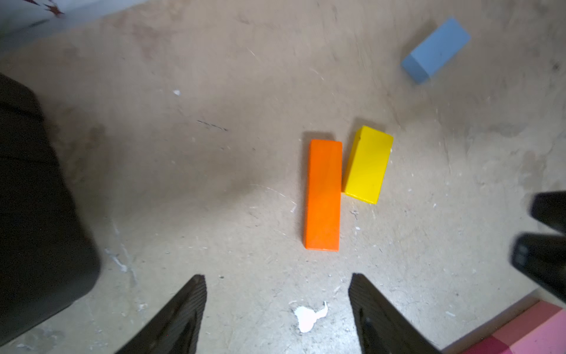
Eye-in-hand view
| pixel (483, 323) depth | 18.1cm |
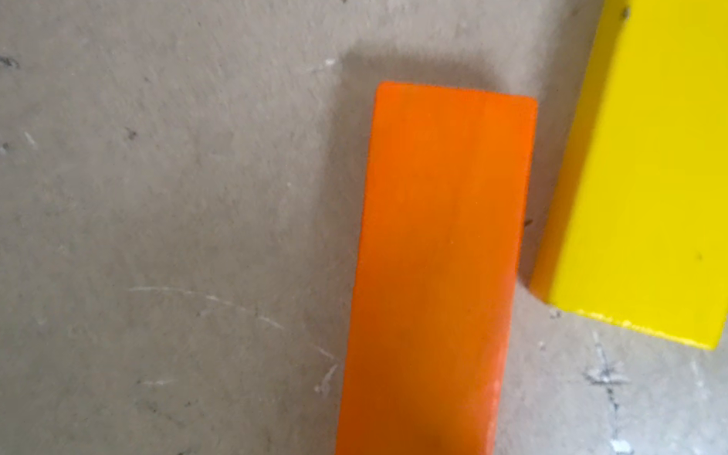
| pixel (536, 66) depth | 10.6cm |
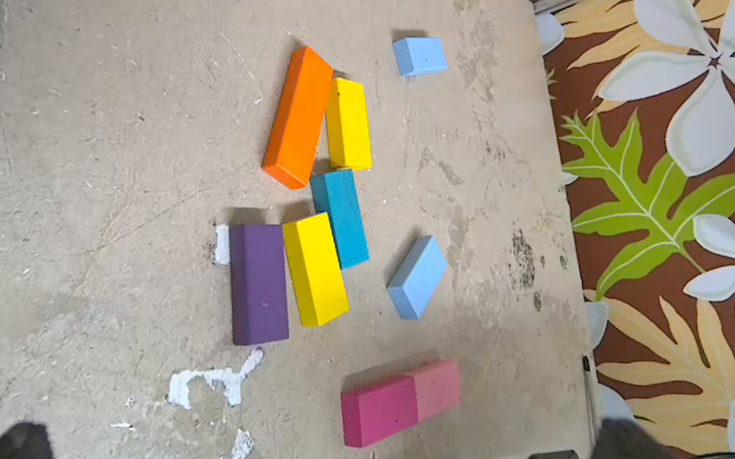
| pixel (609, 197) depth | 79.2cm |
